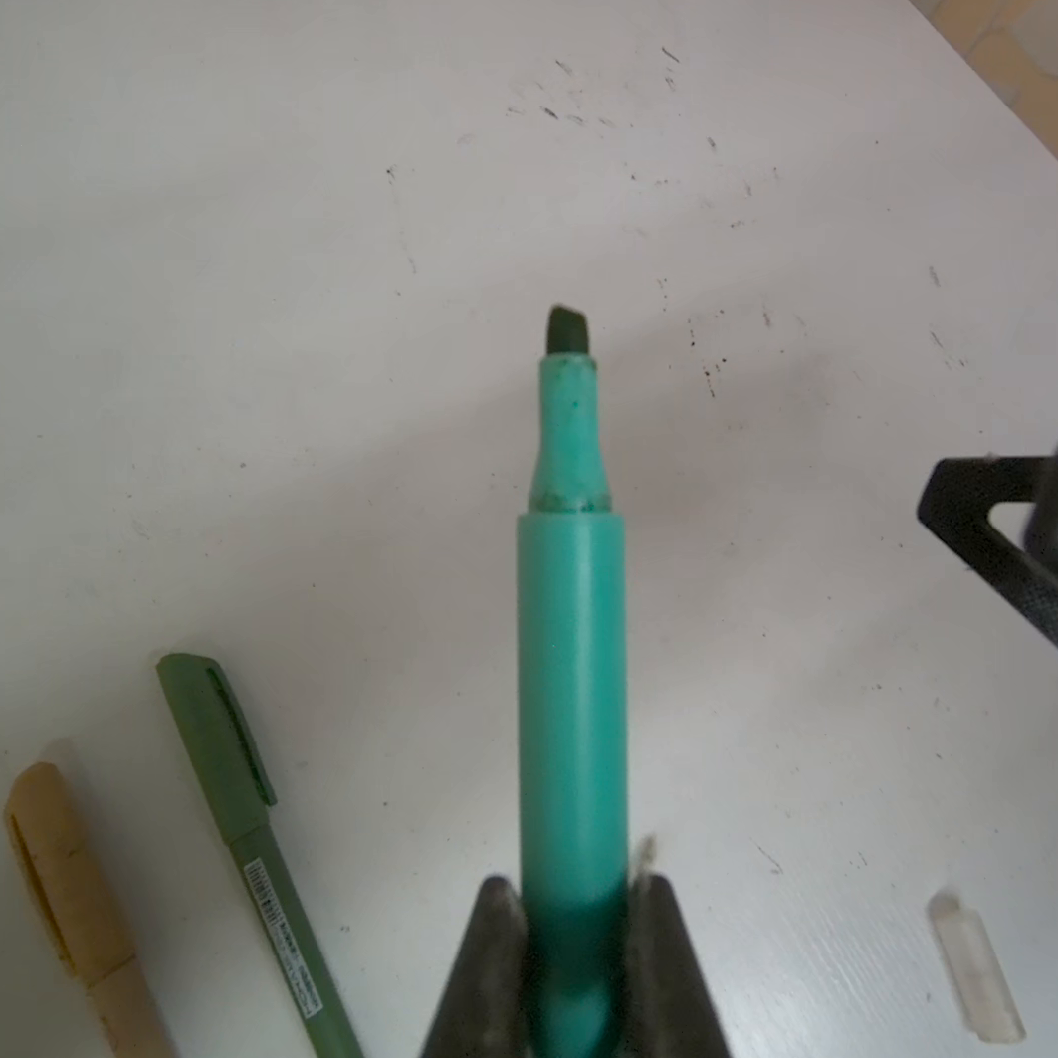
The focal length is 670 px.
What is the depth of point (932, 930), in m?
0.24
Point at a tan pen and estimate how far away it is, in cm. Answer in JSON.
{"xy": [64, 876], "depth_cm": 18.0}
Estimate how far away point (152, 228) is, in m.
0.27
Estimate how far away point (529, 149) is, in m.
0.34
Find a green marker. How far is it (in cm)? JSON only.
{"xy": [216, 735], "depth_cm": 20.2}
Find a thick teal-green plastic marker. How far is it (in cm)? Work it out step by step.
Pixel: (574, 847)
Opposite edges: (520, 721), (625, 720)
Size in the image = √((625 − 520)² + (721 − 720)²) = 105 px
True size ≈ 1.5 cm
Distance = focal length × true size / size in the image = 670 × 1.5 / 105 = 9.6 cm
